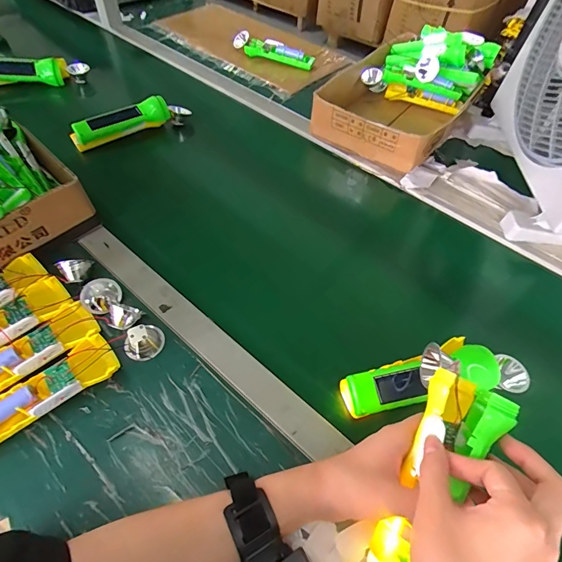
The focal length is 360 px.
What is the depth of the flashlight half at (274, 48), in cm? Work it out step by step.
Edge pixels: (233, 39), (313, 65)
Real size ~ 20.0 cm
Size in pixels = sqrt((313 - 233)**2 + (65 - 39)**2) = 84 px
Distance = focal length * real size / size in pixels = 360 * 20.0 / 84 = 85.7 cm
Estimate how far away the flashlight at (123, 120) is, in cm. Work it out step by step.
Edge pixels: (71, 141), (188, 109)
Real size ~ 21.4 cm
Size in pixels = sqrt((188 - 71)**2 + (141 - 109)**2) = 121 px
Distance = focal length * real size / size in pixels = 360 * 21.4 / 121 = 63.7 cm
